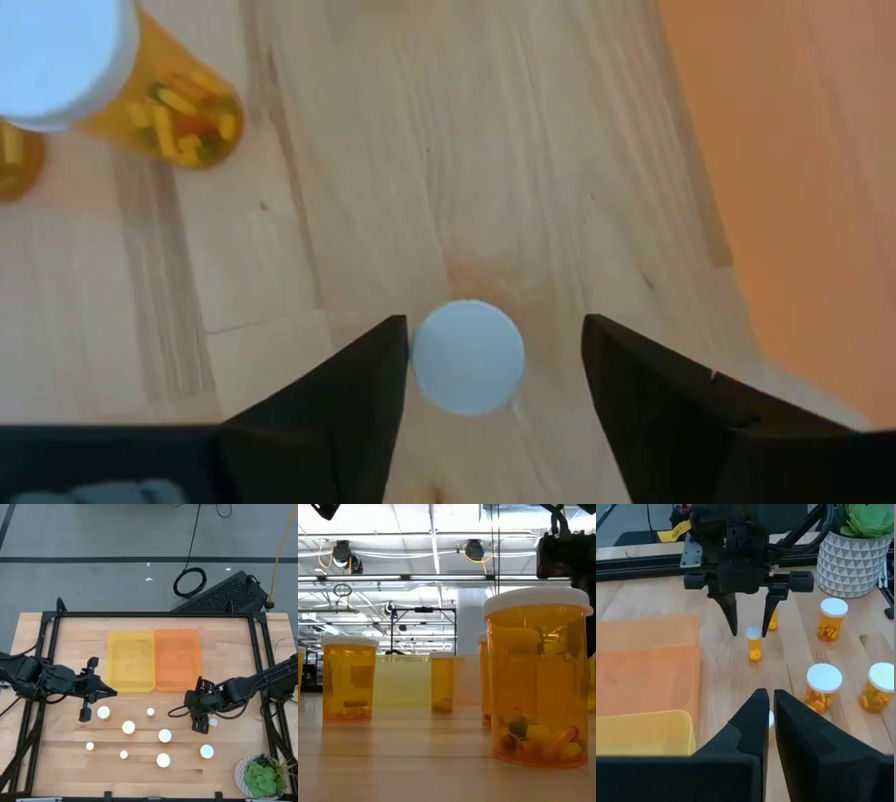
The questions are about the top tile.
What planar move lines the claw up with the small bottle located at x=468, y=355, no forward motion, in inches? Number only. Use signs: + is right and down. [-0.2, 0.2]
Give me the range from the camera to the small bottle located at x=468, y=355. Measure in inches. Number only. 4.3
